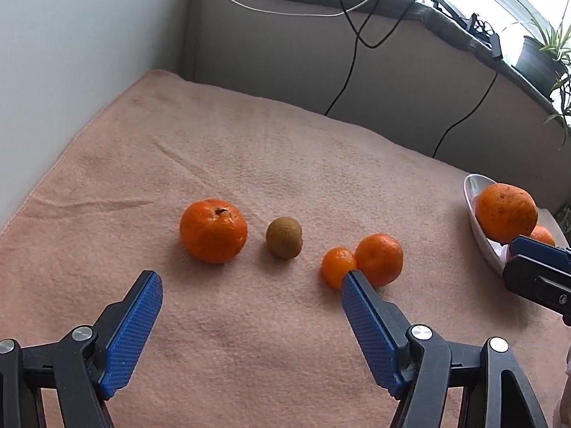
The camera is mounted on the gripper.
| the brown kiwi-like fruit measured width | 2.3 cm |
| the small mandarin at <337, 267> vs the pink towel nearer camera | The small mandarin |
| distance the larger mandarin at <379, 259> to the small mandarin at <337, 267> | 2.9 cm |
